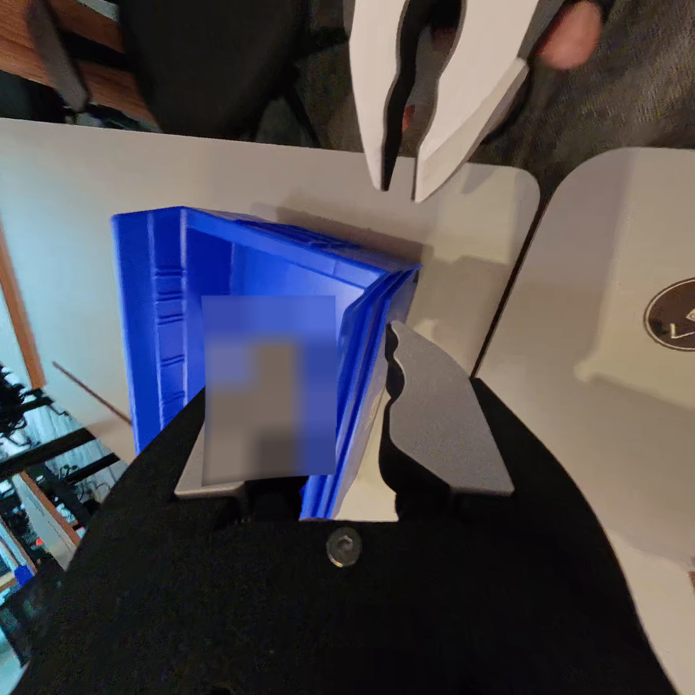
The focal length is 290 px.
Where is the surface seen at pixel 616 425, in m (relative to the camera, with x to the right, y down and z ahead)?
(0.150, 0.043, 0.162)

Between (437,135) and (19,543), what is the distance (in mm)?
5635

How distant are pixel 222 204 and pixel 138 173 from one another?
178 millimetres

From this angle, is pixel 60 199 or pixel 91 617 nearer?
pixel 91 617

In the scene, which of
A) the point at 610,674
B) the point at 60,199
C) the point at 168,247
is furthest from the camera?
the point at 60,199

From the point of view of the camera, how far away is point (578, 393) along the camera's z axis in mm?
166

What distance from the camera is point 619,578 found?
49 millimetres

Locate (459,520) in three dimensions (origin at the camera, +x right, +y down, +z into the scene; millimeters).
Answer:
(24, 37, 62)

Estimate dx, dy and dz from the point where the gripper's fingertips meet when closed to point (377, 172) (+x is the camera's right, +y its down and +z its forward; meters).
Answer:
(0.015, -0.073, -0.006)

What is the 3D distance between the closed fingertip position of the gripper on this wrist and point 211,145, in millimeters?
346

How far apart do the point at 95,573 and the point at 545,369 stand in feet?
0.66

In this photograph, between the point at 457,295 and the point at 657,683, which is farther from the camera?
the point at 457,295

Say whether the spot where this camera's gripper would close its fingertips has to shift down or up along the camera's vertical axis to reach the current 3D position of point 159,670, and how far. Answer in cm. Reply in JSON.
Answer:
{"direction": "down", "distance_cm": 5.1}

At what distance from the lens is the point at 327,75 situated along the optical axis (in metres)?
0.99

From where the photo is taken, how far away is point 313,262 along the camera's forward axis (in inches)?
7.84

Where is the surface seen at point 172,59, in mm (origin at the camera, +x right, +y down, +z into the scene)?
(-416, -682, 691)

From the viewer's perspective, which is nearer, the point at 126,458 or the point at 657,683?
the point at 657,683

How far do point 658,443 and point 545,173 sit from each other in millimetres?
889

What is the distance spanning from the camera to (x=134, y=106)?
891 mm

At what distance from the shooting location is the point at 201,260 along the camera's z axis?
0.28m

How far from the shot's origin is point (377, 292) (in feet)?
0.57

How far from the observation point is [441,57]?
142 mm

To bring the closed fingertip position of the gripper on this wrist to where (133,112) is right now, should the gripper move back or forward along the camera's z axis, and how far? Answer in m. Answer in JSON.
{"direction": "forward", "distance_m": 0.787}

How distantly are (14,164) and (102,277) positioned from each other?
0.34 meters

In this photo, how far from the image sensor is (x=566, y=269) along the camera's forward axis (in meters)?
0.15

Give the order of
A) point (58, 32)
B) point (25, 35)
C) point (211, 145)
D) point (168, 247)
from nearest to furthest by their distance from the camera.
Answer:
point (168, 247), point (211, 145), point (58, 32), point (25, 35)

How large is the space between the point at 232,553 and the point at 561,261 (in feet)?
0.61
